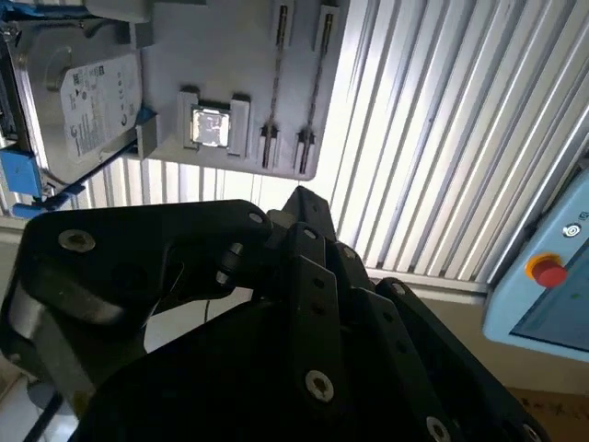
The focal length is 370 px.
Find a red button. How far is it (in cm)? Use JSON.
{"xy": [548, 273], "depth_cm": 38.4}
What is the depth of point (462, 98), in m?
0.335
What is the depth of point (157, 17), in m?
0.300
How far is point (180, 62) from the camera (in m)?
0.317
